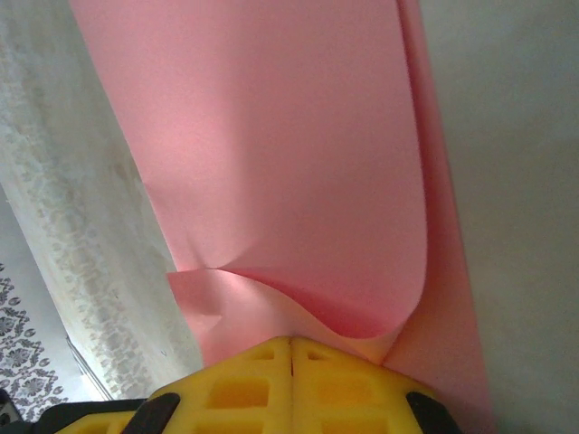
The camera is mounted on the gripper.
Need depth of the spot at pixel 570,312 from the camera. Somewhere near 4.5 centimeters.
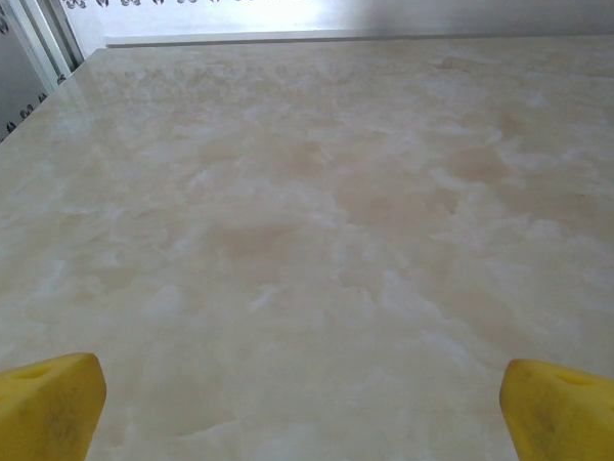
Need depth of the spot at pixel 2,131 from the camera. Somewhere near 37.8 centimeters.
